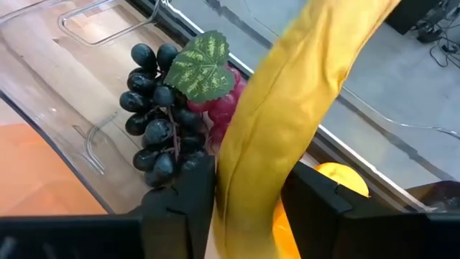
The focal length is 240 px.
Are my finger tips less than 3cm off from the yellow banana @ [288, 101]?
no
